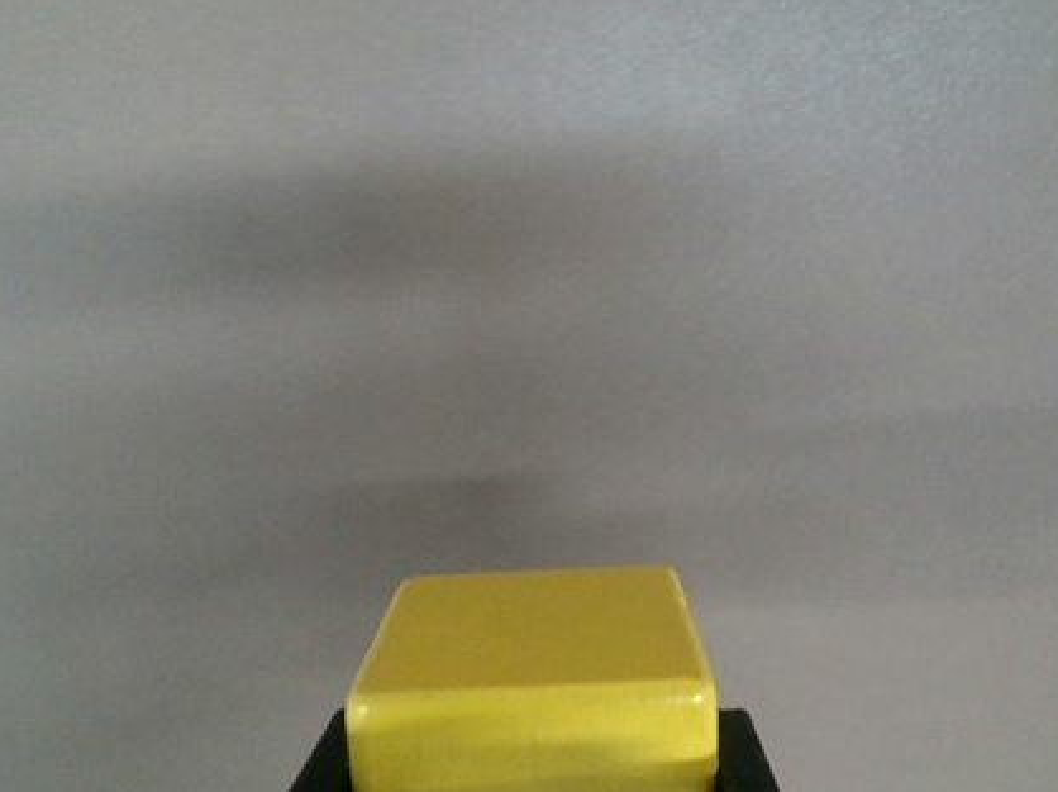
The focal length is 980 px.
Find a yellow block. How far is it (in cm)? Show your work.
Position in the image: (532, 709)
Edge pixels: (355, 784), (712, 784)
Apparent size = 712 - 355 = 357 px
Actual size ≈ 4.7 cm
Distance from the camera = focal length × actual size / apparent size = 980 × 4.7 / 357 = 12.9 cm
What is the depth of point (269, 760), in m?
0.28
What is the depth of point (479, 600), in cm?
16.1
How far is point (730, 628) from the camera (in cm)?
26.9
